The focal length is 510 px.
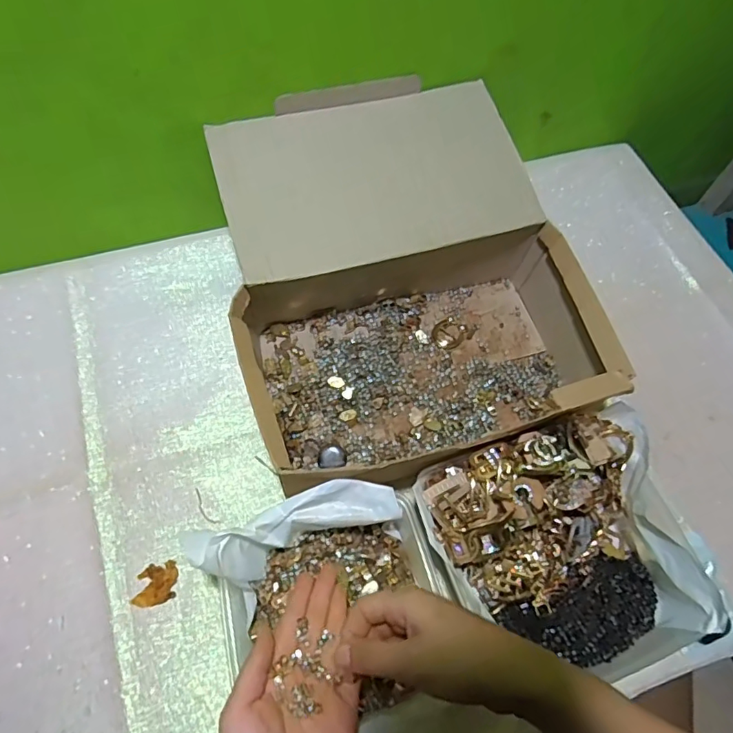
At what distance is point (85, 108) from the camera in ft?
1.60

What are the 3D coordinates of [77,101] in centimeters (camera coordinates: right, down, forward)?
(-27.0, -24.8, 48.1)

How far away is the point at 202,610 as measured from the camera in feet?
1.47

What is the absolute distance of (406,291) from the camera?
592 mm

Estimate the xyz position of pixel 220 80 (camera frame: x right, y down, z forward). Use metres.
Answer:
(-0.145, -0.284, 0.510)

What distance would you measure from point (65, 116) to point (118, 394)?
0.883 feet

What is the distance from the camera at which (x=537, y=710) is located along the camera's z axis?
27.9 centimetres

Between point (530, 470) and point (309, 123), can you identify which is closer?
point (530, 470)

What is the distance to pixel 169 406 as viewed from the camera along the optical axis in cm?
52.8

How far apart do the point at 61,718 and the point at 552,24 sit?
856 mm

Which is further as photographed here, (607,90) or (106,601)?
(607,90)

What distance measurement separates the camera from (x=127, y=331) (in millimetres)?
564

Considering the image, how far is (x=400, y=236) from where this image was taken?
0.52 meters

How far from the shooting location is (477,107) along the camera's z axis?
22.07 inches

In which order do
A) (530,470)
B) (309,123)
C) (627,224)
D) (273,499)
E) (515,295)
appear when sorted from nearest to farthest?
(530,470), (273,499), (309,123), (515,295), (627,224)

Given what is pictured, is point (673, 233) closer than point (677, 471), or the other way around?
point (677, 471)

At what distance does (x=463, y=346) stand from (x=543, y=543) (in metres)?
0.22

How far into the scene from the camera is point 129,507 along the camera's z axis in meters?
0.48

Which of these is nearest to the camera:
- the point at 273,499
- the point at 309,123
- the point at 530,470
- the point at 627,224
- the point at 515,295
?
the point at 530,470

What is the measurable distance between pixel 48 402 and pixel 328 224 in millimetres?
337

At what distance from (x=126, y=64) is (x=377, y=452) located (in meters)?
0.44

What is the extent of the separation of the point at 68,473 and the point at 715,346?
699mm

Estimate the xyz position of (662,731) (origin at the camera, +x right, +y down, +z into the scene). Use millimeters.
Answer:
(157, 193, 272)
